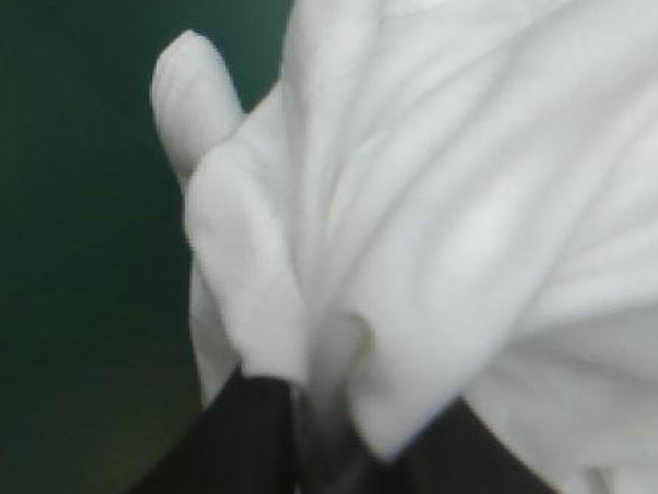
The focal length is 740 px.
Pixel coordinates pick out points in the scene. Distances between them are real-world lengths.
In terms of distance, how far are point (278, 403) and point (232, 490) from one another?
19mm

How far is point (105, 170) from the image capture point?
22.3 cm

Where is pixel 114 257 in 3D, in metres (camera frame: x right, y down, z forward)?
(-0.064, 0.003, 0.222)

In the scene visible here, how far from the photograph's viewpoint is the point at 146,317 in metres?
0.221

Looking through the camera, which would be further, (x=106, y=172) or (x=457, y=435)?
(x=106, y=172)

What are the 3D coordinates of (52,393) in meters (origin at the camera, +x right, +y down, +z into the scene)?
(-0.081, 0.043, 0.225)

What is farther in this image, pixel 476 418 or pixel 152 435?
pixel 152 435

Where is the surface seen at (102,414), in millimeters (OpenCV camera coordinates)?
(-66, 49, 223)

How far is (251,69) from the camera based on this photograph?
0.708ft

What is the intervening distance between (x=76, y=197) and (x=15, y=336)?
4.5 centimetres

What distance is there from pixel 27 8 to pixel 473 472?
207 millimetres

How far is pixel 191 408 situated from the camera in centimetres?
21.9

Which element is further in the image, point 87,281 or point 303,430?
point 87,281

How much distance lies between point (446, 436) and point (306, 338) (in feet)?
0.077

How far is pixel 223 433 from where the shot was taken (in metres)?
0.086

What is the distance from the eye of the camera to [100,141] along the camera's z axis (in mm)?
223

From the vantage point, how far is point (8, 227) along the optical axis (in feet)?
0.744

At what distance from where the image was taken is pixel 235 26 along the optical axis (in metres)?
0.217

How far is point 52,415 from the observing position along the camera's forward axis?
0.738 feet
